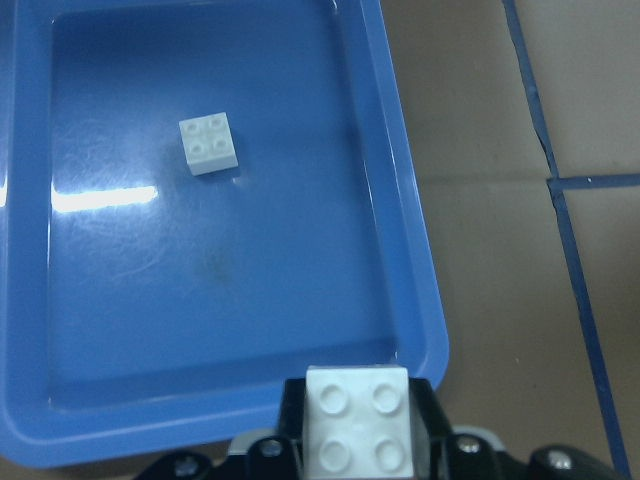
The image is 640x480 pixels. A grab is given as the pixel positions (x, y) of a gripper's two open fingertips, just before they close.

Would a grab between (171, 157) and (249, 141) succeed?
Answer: Yes

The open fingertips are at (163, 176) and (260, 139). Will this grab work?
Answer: Yes

